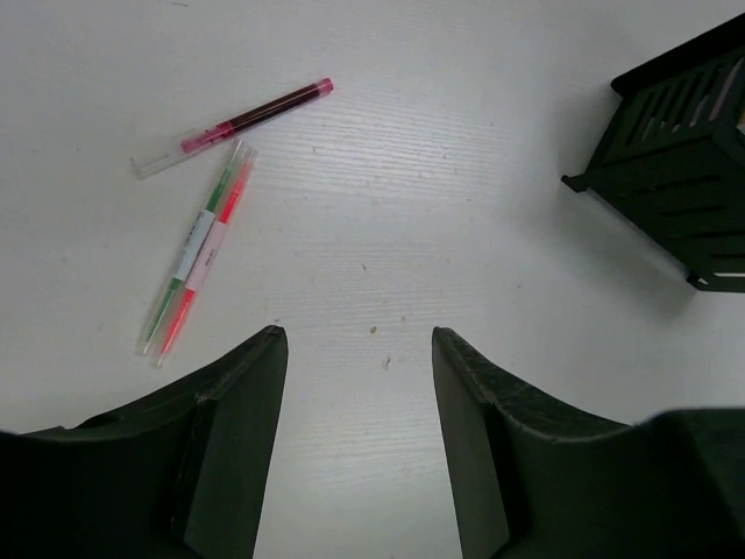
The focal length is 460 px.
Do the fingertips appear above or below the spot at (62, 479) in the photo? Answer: In the photo, the fingertips are above the spot at (62, 479).
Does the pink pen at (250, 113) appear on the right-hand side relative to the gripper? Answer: No.
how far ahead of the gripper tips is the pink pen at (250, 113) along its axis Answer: Around 0.198 m to go.
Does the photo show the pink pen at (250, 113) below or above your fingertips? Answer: In the photo, the pink pen at (250, 113) is above the fingertips.
